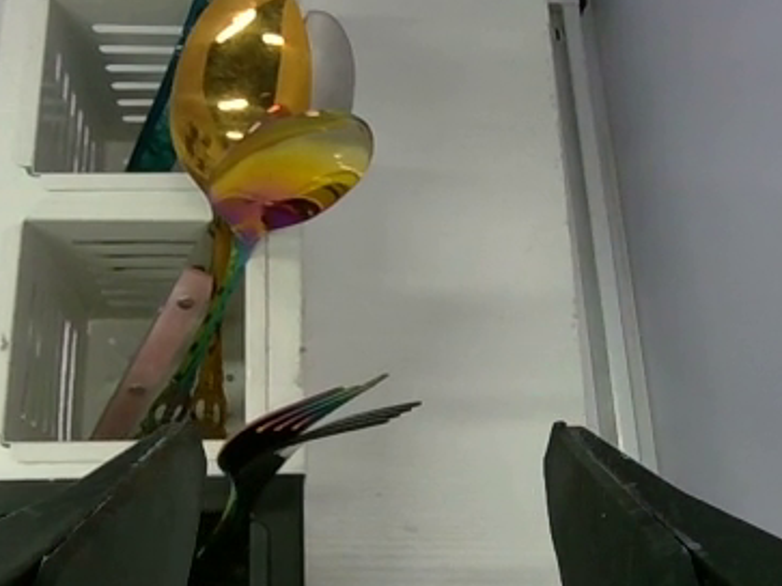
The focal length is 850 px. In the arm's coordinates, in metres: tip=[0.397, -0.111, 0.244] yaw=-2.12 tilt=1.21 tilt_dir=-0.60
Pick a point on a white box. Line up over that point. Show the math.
White box: pixel (87, 242)
Spot straight below the gripper: (319, 558)
Error right in the image ≈ -0.087 m
Error up in the image ≈ 0.098 m
Image right, in the arm's axes = (cos(yaw), sin(yaw)) = (cos(-2.12), sin(-2.12)) = (-0.522, -0.853)
Image up, in the arm's axes = (-sin(yaw), cos(yaw)) = (0.853, -0.522)
Move = error right × image right + error up × image up = -0.087 × (-0.522, -0.853) + 0.098 × (0.853, -0.522) = (0.129, 0.023) m
Target = tip + move = (0.397, -0.111) + (0.129, 0.023) = (0.526, -0.088) m
Distance to move = √(0.129² + 0.023²) = 0.131 m
Already lined up (within 0.02 m)? 0.131 ≥ 0.02, so no
